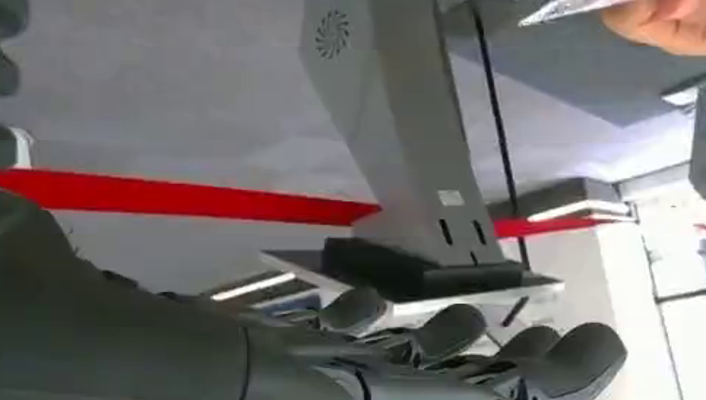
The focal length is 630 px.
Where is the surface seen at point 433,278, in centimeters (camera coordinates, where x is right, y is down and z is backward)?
(12.7, 12.1, -97.7)

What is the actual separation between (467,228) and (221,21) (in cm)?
137.1

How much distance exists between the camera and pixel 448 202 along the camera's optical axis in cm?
109.5

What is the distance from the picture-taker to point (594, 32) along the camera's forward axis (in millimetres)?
2583

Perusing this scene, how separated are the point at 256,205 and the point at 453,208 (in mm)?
333

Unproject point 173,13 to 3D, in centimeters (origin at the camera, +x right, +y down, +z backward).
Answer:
(-55.6, -58.7, -206.3)

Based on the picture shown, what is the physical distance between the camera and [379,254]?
1.06 m

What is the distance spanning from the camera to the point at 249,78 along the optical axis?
8.518 feet

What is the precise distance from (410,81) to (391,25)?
0.11m

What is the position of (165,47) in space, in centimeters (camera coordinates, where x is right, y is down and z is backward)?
(-63.4, -52.7, -226.7)

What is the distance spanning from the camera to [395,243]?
3.534 feet

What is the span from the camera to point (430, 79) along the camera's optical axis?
120.5 cm

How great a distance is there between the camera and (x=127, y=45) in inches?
87.45

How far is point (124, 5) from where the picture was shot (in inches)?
78.13

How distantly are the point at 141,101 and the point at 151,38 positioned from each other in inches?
20.67

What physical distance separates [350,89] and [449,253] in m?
0.36

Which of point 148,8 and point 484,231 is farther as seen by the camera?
point 148,8

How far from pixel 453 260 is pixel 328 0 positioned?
56.0 centimetres

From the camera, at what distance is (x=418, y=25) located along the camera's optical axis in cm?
123.7
